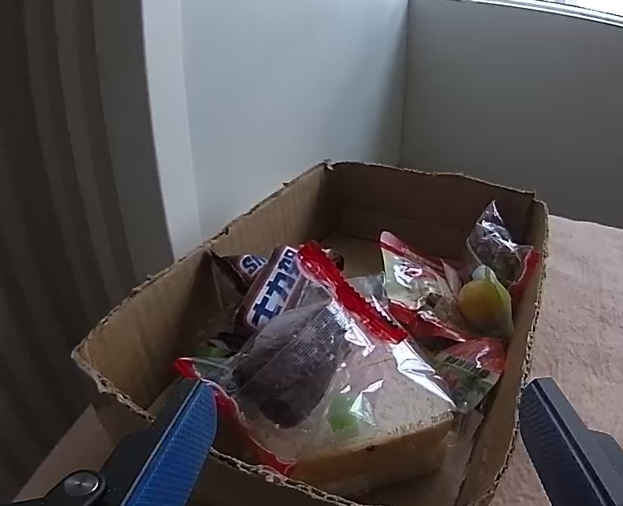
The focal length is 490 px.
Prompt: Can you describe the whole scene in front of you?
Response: An open cardboard box with rough-cut edges sits on a pale pinkish cloth, holding several packaged snacks in clear, red and brown wrappers. Two blue-padded gripper fingers reach in from the bottom of the view. Plain pale walls stand behind the box, and a dark ribbed surface is on the left.

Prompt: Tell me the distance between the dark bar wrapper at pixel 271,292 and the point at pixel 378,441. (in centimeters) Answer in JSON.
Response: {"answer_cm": 8.0}

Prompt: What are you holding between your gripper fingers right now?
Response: Nothing; the gripper is open

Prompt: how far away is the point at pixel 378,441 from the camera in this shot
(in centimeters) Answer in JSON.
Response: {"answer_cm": 16.6}

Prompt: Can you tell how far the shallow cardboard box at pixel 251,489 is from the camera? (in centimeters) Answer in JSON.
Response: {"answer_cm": 13.9}

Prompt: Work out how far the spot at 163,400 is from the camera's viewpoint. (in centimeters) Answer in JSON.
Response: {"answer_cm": 22.6}

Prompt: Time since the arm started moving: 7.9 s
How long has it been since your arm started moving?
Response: It has been 7.9 seconds since my arm started moving.

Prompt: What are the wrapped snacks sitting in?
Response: An open cardboard box

